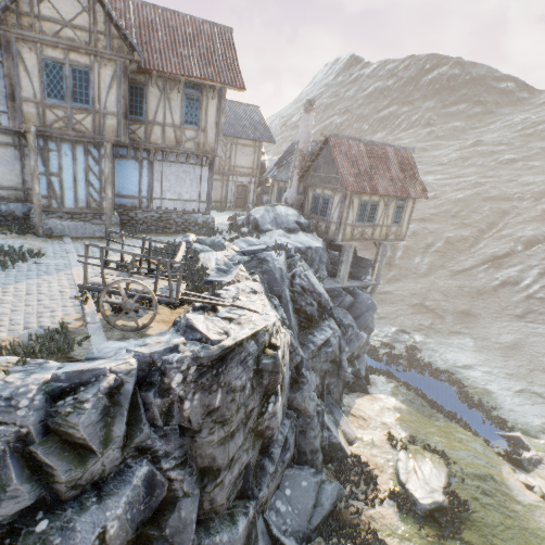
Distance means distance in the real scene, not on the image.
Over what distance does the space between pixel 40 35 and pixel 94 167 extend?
4545mm

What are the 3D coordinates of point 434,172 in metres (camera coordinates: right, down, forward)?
(30.83, -19.04, 70.42)

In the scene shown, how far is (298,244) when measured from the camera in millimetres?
17791

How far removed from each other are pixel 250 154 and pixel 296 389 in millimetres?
23050

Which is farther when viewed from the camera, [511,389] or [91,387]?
[511,389]

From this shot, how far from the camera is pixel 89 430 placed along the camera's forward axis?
513 cm

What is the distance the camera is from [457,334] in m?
32.8

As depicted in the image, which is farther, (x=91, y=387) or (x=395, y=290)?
(x=395, y=290)

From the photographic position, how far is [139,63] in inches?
547

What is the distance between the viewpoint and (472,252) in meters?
44.1

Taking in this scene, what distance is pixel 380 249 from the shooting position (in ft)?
82.0

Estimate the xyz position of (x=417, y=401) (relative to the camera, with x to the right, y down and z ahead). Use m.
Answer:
(9.17, 8.27, 22.50)

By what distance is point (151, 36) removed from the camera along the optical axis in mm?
15375

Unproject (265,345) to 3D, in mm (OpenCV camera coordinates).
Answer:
(-186, 1704, 7926)

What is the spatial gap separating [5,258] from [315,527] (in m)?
13.2

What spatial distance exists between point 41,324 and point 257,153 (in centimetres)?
2605

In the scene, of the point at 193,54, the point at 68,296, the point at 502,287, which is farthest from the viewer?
the point at 502,287

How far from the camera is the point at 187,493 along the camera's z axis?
654cm

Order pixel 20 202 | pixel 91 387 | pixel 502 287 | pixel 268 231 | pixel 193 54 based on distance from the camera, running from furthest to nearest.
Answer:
pixel 502 287 → pixel 268 231 → pixel 193 54 → pixel 20 202 → pixel 91 387

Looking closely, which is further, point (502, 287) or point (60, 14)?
point (502, 287)

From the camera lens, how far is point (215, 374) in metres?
6.70

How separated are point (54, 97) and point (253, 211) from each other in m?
11.4

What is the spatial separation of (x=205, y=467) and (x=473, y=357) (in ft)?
95.6
